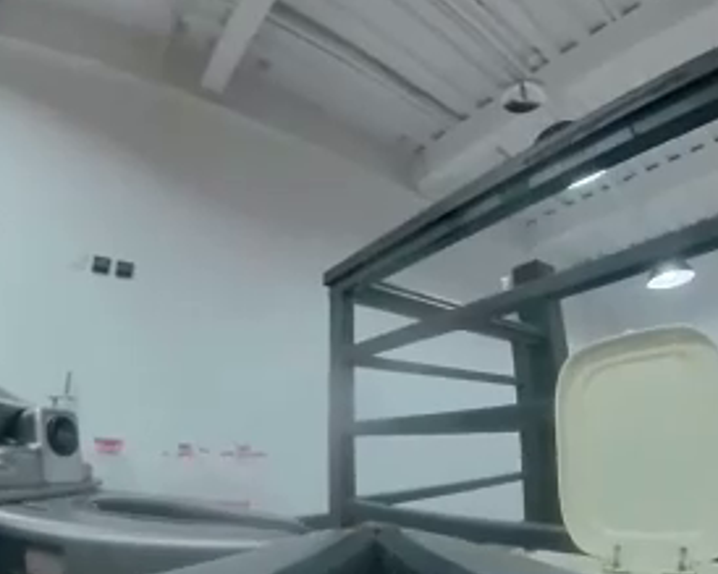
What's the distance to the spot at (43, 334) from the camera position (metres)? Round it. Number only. 1.9
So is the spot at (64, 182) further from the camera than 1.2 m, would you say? Yes
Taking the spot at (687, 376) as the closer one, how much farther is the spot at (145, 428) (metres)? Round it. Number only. 1.7
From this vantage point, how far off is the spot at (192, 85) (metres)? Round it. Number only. 3.0
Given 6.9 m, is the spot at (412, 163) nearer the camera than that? Yes
